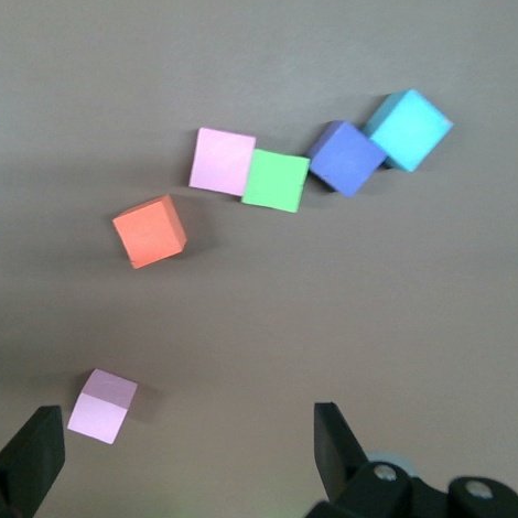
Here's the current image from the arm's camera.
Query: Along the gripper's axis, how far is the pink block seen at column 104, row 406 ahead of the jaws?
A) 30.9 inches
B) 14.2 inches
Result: B)
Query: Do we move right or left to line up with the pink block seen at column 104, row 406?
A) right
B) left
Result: B)
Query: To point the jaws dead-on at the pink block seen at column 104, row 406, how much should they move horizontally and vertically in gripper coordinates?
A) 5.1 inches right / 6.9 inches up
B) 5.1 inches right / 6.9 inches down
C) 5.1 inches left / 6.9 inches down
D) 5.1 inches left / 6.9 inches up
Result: C)
